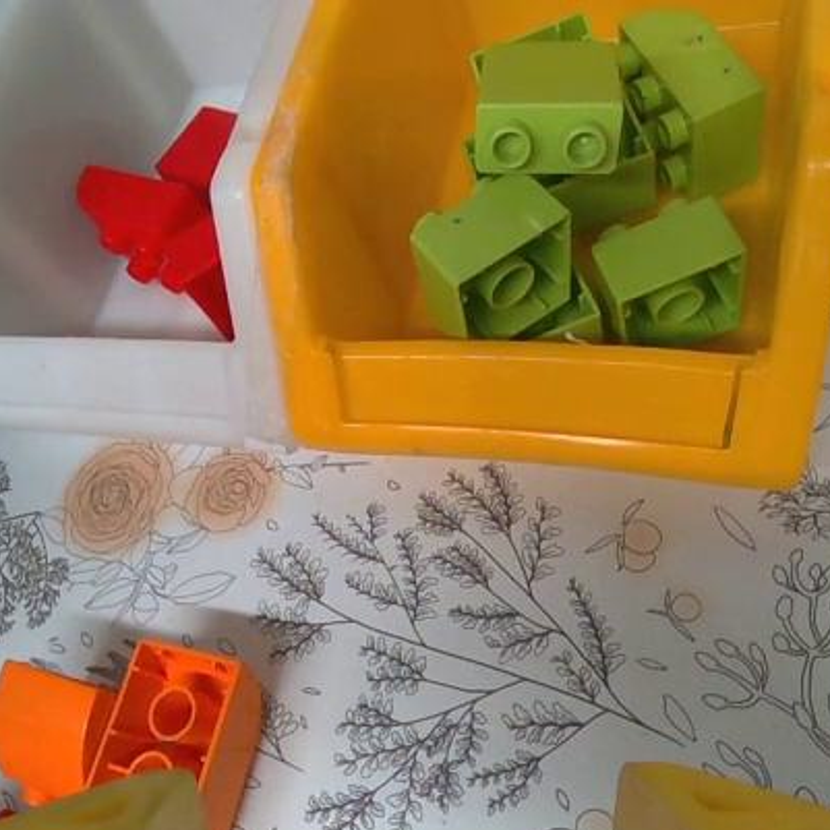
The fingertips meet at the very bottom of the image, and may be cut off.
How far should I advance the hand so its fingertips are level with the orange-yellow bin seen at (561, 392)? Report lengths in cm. 10.0 centimetres
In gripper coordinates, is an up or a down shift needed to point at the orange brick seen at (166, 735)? Down
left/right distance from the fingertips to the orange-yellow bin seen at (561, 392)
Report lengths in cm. 3.5 centimetres to the right
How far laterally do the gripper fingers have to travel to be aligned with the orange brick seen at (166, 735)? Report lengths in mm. 57 millimetres to the left
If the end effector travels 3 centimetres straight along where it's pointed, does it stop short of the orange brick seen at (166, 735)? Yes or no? Yes
